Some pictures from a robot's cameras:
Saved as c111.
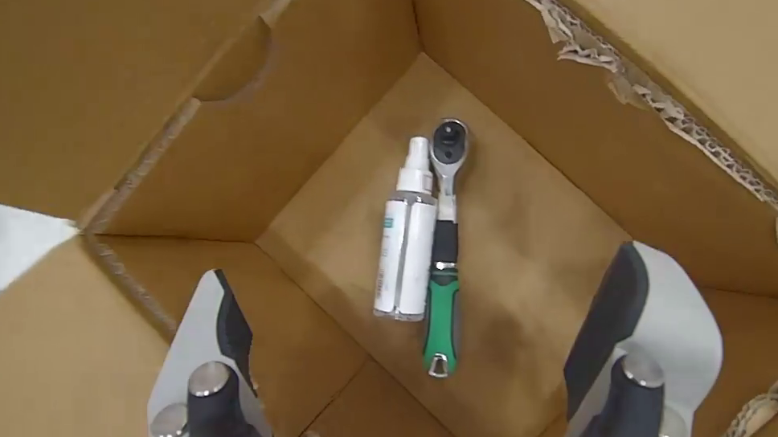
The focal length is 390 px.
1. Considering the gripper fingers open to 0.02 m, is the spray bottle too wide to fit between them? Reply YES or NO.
YES
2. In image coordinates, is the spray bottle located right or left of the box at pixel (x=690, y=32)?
left
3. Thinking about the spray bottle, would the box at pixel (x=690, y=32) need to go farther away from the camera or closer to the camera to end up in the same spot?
farther
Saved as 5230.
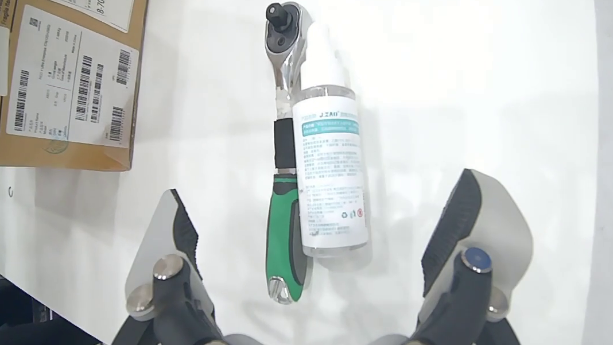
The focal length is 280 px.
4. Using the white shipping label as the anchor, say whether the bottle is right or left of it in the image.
right
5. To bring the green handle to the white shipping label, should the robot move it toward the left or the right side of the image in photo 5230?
left
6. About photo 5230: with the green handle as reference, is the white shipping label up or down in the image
up
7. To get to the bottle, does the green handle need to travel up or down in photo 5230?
up
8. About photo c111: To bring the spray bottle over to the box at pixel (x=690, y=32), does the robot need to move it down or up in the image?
up
